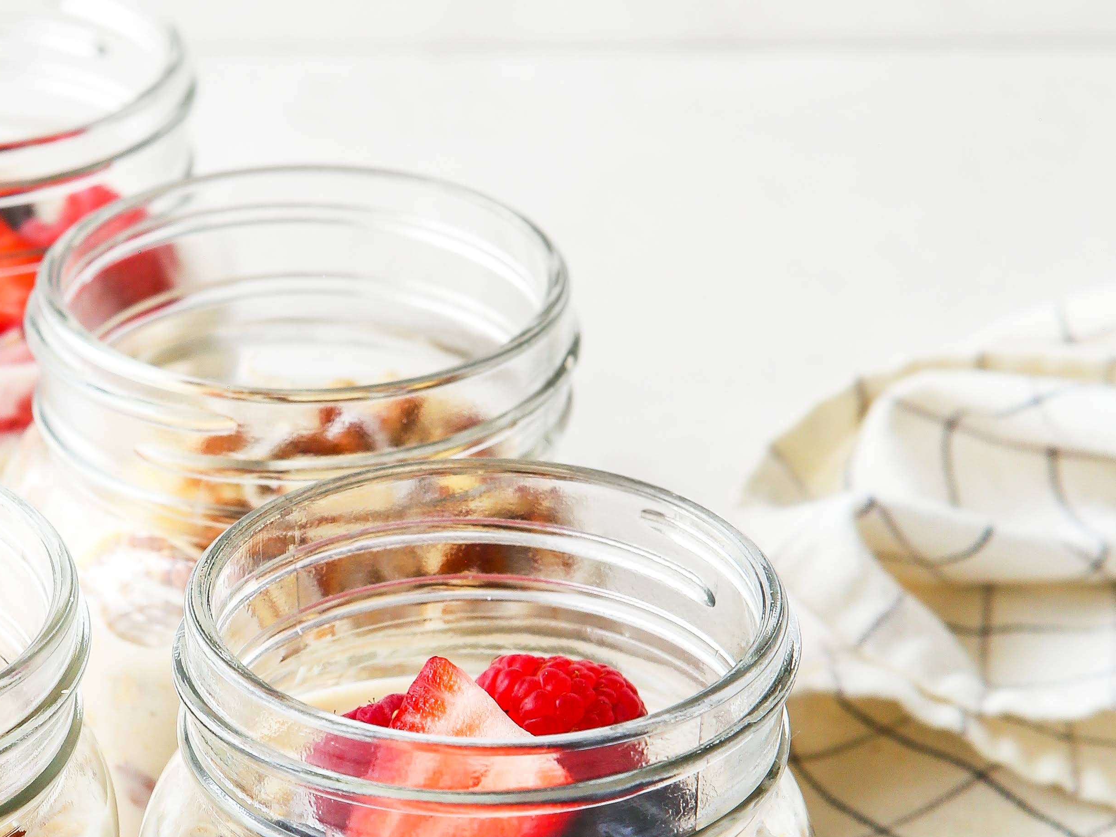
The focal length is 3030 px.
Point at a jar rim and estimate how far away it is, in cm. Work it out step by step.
Pixel: (603, 736)
Edge pixels: (184, 617), (794, 651)
Apparent size = √((794 − 184)² + (651 − 617)²) = 611 px
Real size ≈ 7.3 cm
Depth = focal length × real size ÷ apparent size = 3030 × 7.3 ÷ 611 = 36.2 cm
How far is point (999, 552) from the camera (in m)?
0.54
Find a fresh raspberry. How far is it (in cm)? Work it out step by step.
Pixel: (560, 693)
Edge pixels: (476, 681), (646, 706)
Apparent size = √((646 − 476)² + (706 − 681)²) = 172 px
Real size ≈ 2.1 cm
Depth = focal length × real size ÷ apparent size = 3030 × 2.1 ÷ 172 = 37.0 cm
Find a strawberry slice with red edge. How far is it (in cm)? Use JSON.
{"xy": [449, 773], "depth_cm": 34.5}
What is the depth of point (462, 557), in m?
0.41
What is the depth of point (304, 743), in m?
0.35
